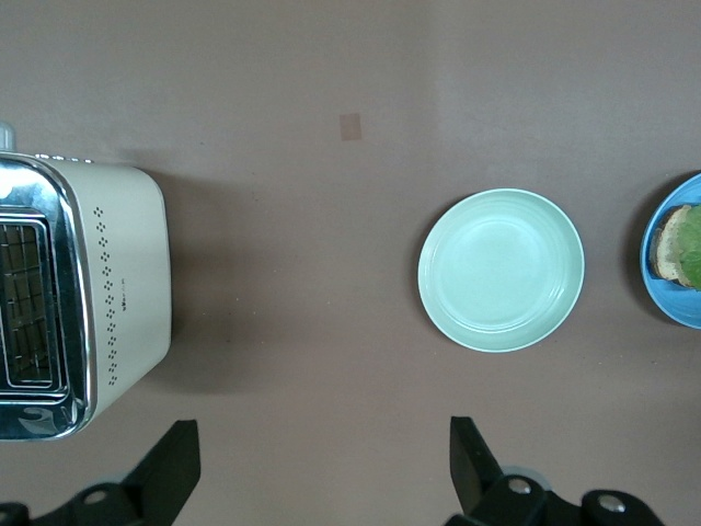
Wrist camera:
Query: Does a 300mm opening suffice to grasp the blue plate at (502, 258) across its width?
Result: Yes
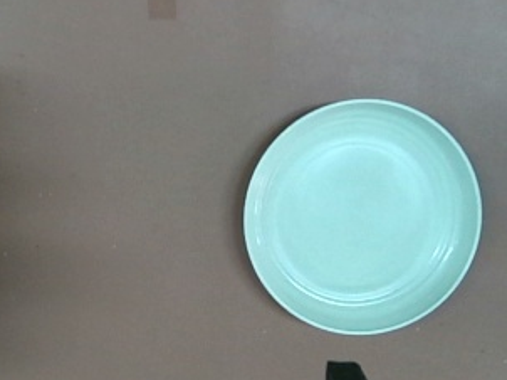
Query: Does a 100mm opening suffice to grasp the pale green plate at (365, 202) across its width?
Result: No
